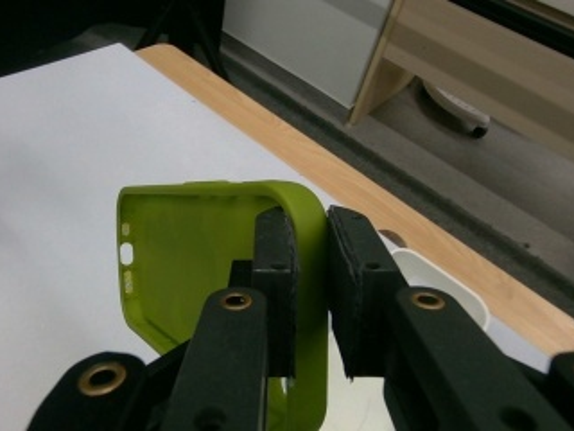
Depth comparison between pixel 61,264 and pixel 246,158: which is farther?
Pixel 246,158.
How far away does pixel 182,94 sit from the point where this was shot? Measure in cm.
59.6 cm.
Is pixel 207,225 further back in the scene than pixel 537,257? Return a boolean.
False
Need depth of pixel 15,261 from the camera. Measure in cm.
37.1 cm.
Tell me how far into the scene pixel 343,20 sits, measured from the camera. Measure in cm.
146.3 cm.
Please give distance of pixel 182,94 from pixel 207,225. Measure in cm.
49.0 cm.
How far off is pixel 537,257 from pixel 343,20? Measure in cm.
112.0 cm.
